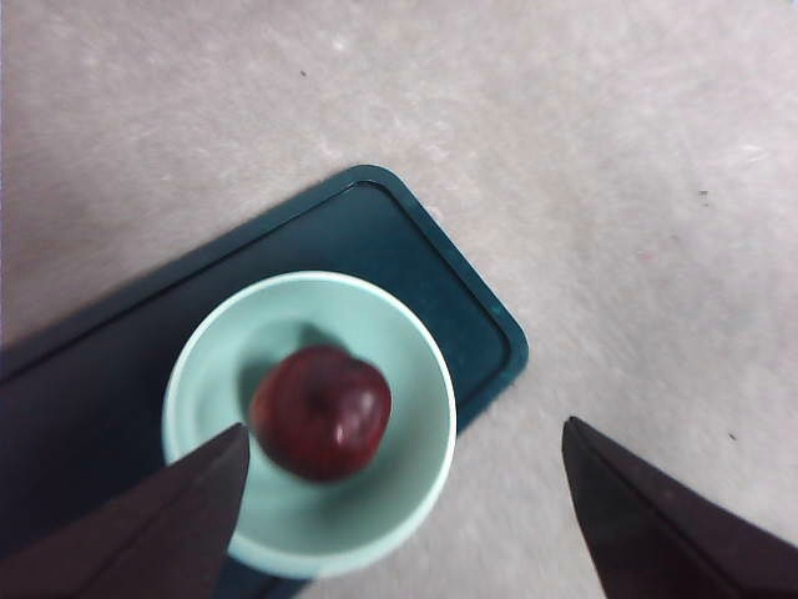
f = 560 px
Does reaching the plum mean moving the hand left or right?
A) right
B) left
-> B) left
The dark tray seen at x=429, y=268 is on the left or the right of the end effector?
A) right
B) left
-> A) right
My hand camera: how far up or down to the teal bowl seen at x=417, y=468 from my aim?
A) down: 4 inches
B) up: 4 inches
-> A) down: 4 inches
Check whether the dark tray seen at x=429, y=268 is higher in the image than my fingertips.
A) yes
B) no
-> A) yes
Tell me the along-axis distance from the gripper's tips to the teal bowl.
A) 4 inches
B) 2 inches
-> A) 4 inches
